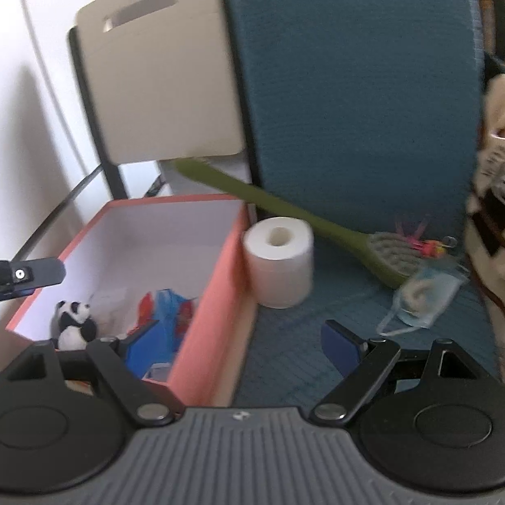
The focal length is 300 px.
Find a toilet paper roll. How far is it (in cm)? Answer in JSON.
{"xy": [279, 261], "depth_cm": 39.1}
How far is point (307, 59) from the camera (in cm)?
34.2
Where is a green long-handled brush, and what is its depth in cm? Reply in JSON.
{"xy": [328, 235], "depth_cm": 44.8}
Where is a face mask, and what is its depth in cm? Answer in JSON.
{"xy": [417, 300], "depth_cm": 37.9}
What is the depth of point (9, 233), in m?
0.487
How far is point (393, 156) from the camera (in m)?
0.397
